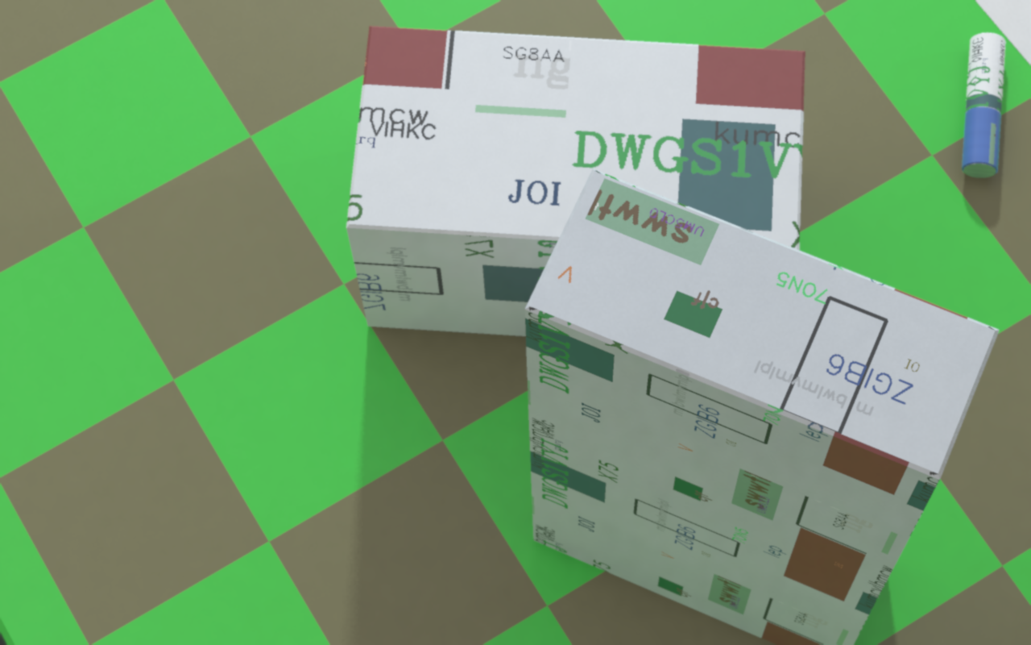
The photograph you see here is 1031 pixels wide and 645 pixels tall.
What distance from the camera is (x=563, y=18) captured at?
687 mm

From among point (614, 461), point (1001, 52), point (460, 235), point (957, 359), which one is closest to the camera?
point (957, 359)

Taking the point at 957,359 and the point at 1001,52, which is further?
the point at 1001,52

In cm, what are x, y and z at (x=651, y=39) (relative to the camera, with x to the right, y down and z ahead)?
(4.2, -8.7, 68.3)

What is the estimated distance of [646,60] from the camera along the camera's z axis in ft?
1.968

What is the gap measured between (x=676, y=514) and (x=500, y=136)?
11.6 centimetres

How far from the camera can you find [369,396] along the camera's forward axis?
64.2 cm

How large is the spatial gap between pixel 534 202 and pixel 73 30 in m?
0.185

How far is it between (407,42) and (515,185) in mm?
52

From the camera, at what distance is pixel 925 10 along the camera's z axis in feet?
2.249

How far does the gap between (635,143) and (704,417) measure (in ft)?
0.440

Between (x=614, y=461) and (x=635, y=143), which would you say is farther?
(x=635, y=143)

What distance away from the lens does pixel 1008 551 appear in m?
0.622

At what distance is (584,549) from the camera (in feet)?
2.002

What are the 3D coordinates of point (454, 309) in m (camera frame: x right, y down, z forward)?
(-0.017, -0.004, 0.632)

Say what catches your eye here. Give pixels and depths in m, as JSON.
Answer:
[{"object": "box", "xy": [735, 414], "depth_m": 0.466}]

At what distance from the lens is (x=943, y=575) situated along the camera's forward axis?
24.39 inches

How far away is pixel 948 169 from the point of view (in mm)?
665
